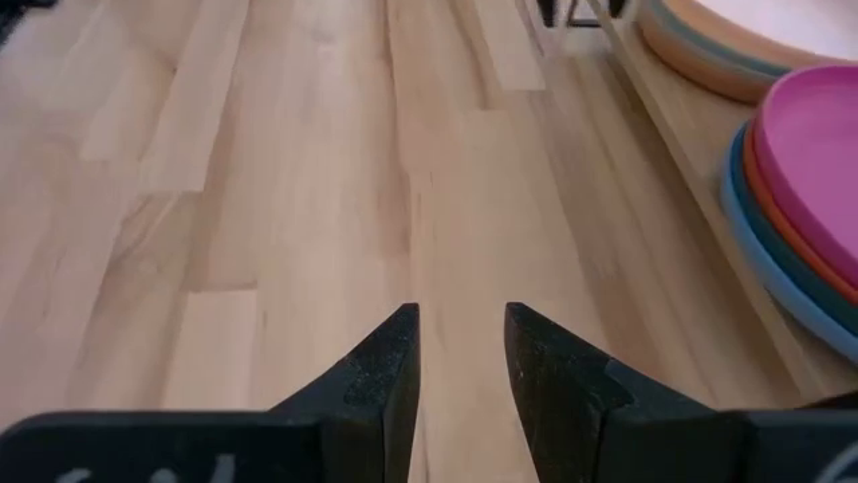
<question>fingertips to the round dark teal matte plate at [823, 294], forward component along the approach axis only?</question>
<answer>65 mm</answer>
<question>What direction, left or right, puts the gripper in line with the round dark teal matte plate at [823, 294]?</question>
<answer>Right</answer>
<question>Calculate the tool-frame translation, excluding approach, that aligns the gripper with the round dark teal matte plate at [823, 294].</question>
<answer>155 mm to the right, 27 mm down</answer>
